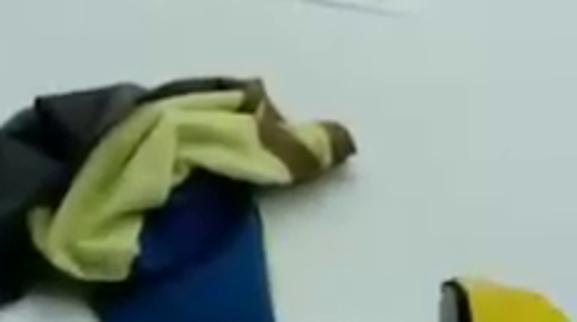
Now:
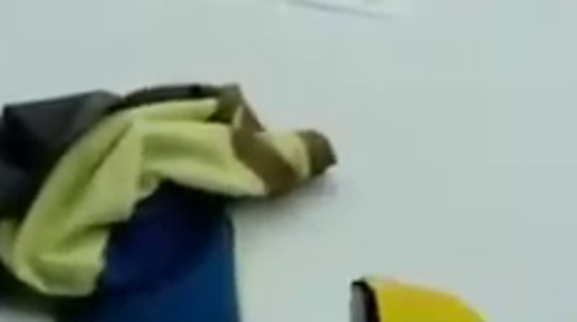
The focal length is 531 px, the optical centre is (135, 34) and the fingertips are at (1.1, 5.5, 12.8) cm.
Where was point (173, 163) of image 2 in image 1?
[204, 151]
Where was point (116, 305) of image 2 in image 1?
[149, 290]
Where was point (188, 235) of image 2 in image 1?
[219, 221]
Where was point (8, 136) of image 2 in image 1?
[41, 126]
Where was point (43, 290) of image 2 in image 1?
[79, 276]
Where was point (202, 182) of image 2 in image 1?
[231, 170]
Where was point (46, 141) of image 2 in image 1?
[78, 132]
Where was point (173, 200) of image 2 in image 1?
[205, 188]
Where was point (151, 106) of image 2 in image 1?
[180, 97]
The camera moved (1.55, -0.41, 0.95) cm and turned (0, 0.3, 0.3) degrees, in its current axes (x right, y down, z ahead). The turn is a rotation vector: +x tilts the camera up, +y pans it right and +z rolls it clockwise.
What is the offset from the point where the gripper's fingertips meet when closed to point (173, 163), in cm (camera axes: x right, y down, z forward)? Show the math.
Same point in image 1: (204, 151)
Lens distortion: small
Corrected for the turn = (204, 151) rotated by (0, -0.3, -0.3) degrees = (202, 151)
Disparity in x = 202 - 173 = 29 px
Pixels from centre = 202 - 135 = 67 px
Depth = (focal length * move right - pixels from centre * move ahead) / disparity = (531 * 1.55 - 67 * 0.95) / 29 = (823.05 - 63.65) / 29 = 759.4 / 29 = 26.2 cm
Right of the camera = (x - centre x) * depth / focal length = (173 - 135) * 26.2 / 531 = 1.9 cm
Down from the camera = (y - centre y) * depth / focal length = (163 - 34) * 26.2 / 531 = 6.4 cm
From the fingertips = (right, down, depth) - fingertips = (1.9, 6.4, 26.2) - (1.1, 5.5, 12.8) = (0.8, 0.9, 13.4) cm
Between the fingers? no
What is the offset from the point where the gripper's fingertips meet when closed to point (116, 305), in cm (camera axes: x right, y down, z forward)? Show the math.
Same point in image 1: (149, 290)
Lens distortion: too large to triangulate
Depth ≈ 22.8 cm
Right of the camera ≈ -0.9 cm
Down from the camera ≈ 12.8 cm
From the fingertips = (right, down, depth) - fingertips = (-0.9, 12.8, 22.8) - (1.1, 5.5, 12.8) = (-2.0, 7.3, 10.0) cm
Between the fingers? no
